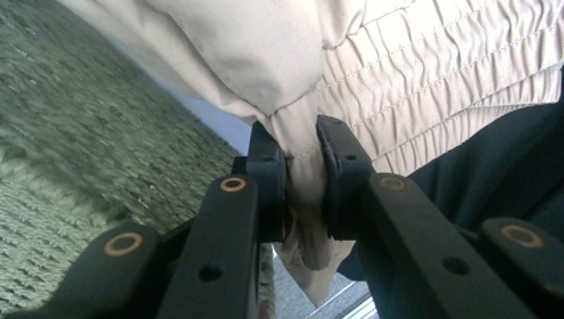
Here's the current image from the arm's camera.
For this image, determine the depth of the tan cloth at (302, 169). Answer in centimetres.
I'd estimate 9.0 cm.

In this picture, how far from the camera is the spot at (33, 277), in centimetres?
It's roughly 22.8 cm from the lens.

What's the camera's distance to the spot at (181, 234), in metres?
I'd estimate 0.072 m.

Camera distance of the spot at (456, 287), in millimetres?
Looks like 48 mm.

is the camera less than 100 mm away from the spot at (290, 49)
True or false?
true

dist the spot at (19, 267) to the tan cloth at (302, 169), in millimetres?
Around 264 mm, point to point.

